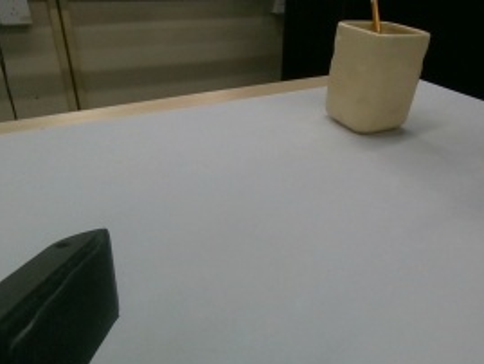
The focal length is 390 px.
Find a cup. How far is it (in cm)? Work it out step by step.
Pixel: (375, 71)
Edge pixels: (331, 66), (415, 87)
Apparent span = √((415 - 331)² + (87 - 66)²) = 87 px
Actual span ≈ 9.8 cm
Distance = focal length · actual span / apparent span = 390 · 9.8 / 87 = 43.9 cm
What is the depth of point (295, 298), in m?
0.24
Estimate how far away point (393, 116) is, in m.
0.46
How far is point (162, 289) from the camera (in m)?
0.24
